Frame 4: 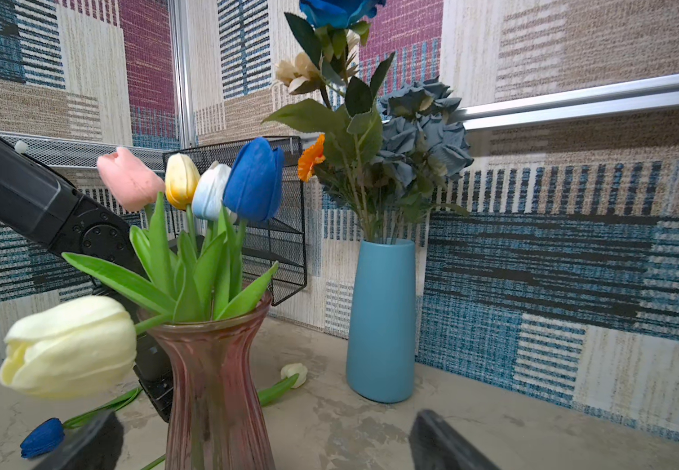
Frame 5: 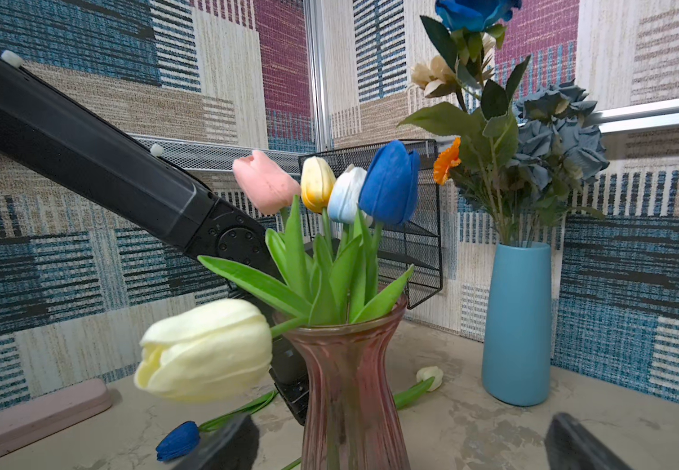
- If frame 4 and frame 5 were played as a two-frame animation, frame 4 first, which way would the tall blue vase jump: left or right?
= right
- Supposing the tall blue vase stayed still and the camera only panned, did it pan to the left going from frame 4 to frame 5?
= yes
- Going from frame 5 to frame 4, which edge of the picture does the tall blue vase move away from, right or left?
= right
